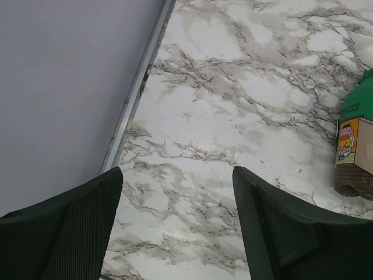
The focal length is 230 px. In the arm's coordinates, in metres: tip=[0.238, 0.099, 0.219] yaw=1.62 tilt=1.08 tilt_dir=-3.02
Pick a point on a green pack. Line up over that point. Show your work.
Green pack: at (355, 146)
Where the gripper would land: (202, 182)
Error right in the picture ≈ 0.187 m
Error up in the picture ≈ 0.037 m
Picture right, in the arm's axes = (cos(yaw), sin(yaw)) = (cos(1.62), sin(1.62)) = (-0.049, 0.999)
Picture up, in the arm's axes = (-sin(yaw), cos(yaw)) = (-0.999, -0.049)
Move = error right × picture right + error up × picture up = 0.187 × (-0.049, 0.999) + 0.037 × (-0.999, -0.049) = (-0.046, 0.185) m
New position = tip + move = (0.238, 0.099) + (-0.046, 0.185) = (0.192, 0.284) m
Length of the move = √((-0.046)² + 0.185²) = 0.191 m
Lined up before the move (within 0.02 m)? 0.191 ≥ 0.02, so no
